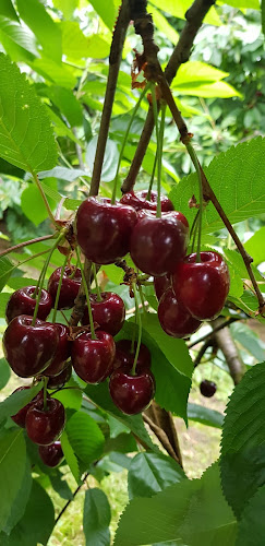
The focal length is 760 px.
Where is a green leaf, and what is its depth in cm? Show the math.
Location: (152, 474)
Endpoints: (128, 482), (179, 465)
Size in the image = √((179 − 128)² + (482 − 465)²) = 54 px
Physical size ≈ 3.2 cm
Distance from the camera = focal length × physical size ÷ size in the image = 760 × 3.2 ÷ 54 = 45.0 cm
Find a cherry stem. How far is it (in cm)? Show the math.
Location: (125, 139)
Endpoints: (111, 202), (147, 83)
Size in the image = √((147 − 111)² + (202 − 83)²) = 124 px
Physical size ≈ 4.3 cm
Distance from the camera = focal length × physical size ÷ size in the image = 760 × 4.3 ÷ 124 = 26.4 cm
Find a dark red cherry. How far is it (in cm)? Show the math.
Location: (104, 229)
Endpoints: (101, 198), (107, 262)
Size in the image = √((107 − 101)² + (262 − 198)²) = 64 px
Physical size ≈ 2.3 cm
Distance from the camera = focal length × physical size ÷ size in the image = 760 × 2.3 ÷ 64 = 27.3 cm
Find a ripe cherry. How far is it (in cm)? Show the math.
Location: (202, 284)
Endpoints: (201, 252), (204, 319)
Size in the image = √((204 − 201)² + (319 − 252)²) = 67 px
Physical size ≈ 2.4 cm
Distance from the camera = focal length × physical size ÷ size in the image = 760 × 2.4 ÷ 67 = 27.2 cm
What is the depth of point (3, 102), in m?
0.316
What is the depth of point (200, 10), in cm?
26.3
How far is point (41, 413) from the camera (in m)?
0.360
